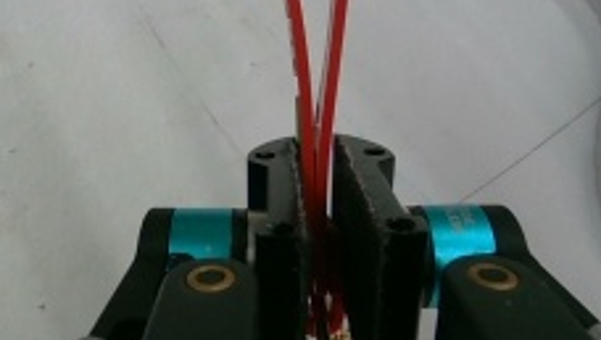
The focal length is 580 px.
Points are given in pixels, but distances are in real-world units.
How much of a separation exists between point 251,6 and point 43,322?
0.13 metres

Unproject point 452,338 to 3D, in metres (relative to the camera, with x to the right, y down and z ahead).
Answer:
(0.018, 0.020, 0.071)

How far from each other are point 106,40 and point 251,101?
2.50 inches

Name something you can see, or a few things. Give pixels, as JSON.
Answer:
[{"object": "red band", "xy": [314, 9]}]

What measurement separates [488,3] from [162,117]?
0.12 metres

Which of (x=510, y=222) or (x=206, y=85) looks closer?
(x=510, y=222)

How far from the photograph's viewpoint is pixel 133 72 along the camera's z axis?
0.21 meters

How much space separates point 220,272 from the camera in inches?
2.81

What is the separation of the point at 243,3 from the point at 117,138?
0.229ft

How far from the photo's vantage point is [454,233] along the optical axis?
3.36 inches

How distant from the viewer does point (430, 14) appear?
0.690ft

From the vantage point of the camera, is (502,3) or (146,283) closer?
(146,283)

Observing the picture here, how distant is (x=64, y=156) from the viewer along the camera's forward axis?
195 millimetres

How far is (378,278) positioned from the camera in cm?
8.0

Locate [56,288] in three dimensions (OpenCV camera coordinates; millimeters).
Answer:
(-78, 38, 177)

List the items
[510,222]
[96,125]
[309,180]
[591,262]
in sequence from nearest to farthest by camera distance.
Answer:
[510,222]
[309,180]
[591,262]
[96,125]

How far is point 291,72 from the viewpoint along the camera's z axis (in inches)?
8.02

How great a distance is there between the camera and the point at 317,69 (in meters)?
0.20
